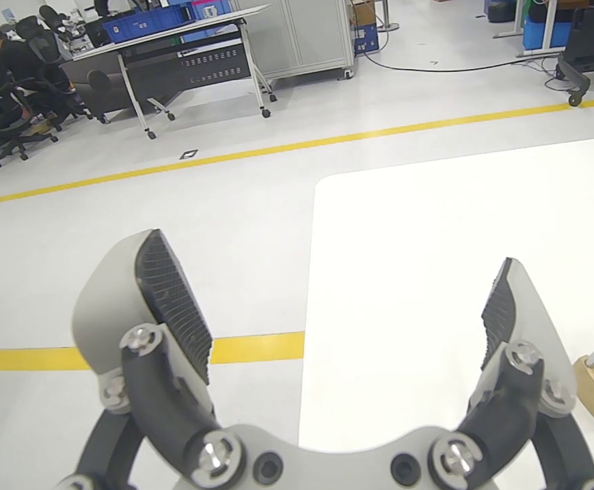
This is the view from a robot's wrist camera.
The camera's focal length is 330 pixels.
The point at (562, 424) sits 3 inches from the camera.
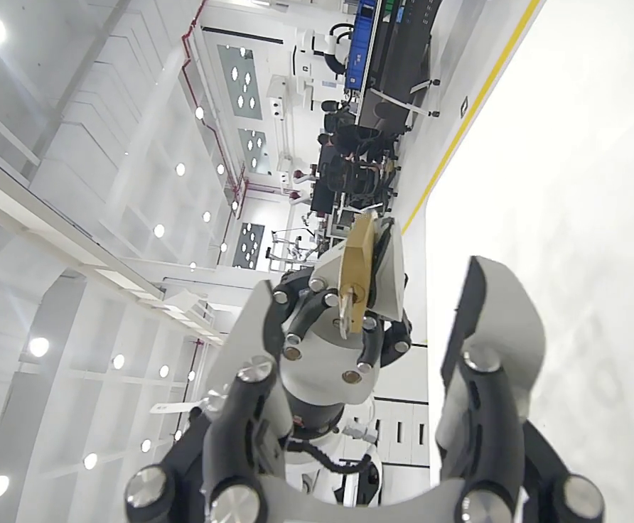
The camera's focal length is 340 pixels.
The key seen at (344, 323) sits 6 inches from the camera.
